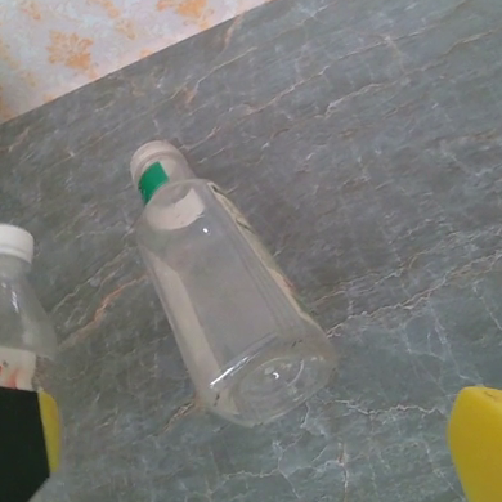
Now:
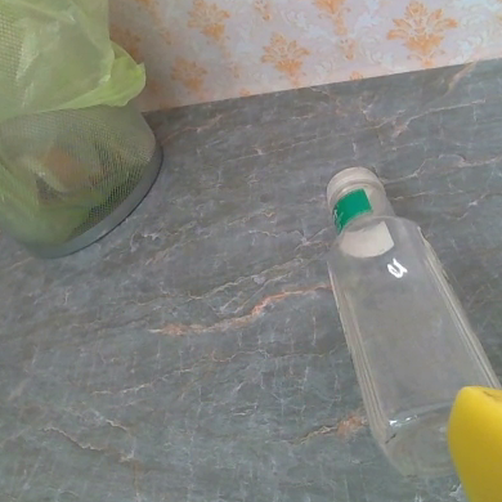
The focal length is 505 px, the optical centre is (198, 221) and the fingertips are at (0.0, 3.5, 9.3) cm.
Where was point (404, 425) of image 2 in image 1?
[225, 382]
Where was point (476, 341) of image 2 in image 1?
[277, 276]
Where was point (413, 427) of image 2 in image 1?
[232, 382]
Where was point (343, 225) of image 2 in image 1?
[146, 203]
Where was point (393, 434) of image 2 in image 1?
[216, 395]
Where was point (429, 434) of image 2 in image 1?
[253, 381]
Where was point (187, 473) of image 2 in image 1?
out of view
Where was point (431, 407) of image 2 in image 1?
[245, 354]
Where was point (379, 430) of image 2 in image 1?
[206, 395]
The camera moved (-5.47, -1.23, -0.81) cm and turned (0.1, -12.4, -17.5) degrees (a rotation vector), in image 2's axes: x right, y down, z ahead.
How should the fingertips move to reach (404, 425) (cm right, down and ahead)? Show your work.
Match in image 1: (225, 382)
Lens distortion: small
Without the rotation = (225, 382) rotated by (-0.1, 12.4, 17.5) degrees = (284, 404)
Shift in x = 284 - 404 = -120 px
Pixels from centre = 284 - 198 = 86 px
Depth = (focal length · move right - pixels from centre · move ahead) / shift = (505 · (-5.47) - 86 · (-0.81)) / (-120) = (-2762.35 - (-69.66)) / (-120) = -2692.69 / (-120) = 22.4 cm
Right of the camera ≈ 9.3 cm
Down from the camera ≈ 9.2 cm
Offset = (right, down, depth) - fingertips = (9.3, 9.2, 22.4) - (0.0, 3.5, 9.3) = (9.3, 5.7, 13.1) cm
Between the fingers? no
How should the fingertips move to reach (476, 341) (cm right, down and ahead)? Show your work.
Match in image 1: (277, 276)
Lens distortion: small
Without the rotation = (277, 276) rotated by (-0.1, 12.4, 17.5) degrees = (371, 320)
Shift in x = 371 - 476 = -105 px
Pixels from centre = 371 - 198 = 173 px
Depth = (focal length · move right - pixels from centre · move ahead) / shift = (505 · (-5.47) - 173 · (-0.81)) / (-105) = (-2762.35 - (-140.13)) / (-105) = -2622.22 / (-105) = 25.0 cm
Right of the camera ≈ 14.0 cm
Down from the camera ≈ 6.0 cm
Offset = (right, down, depth) - fingertips = (14.0, 6.0, 25.0) - (0.0, 3.5, 9.3) = (14.0, 2.5, 15.7) cm
Between the fingers? no
